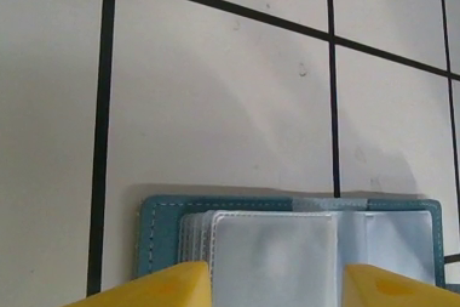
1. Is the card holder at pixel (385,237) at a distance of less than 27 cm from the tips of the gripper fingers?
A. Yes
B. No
A.
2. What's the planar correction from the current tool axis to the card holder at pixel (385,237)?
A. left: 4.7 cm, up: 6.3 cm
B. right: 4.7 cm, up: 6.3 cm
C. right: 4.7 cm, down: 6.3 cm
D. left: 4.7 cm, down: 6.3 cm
C.
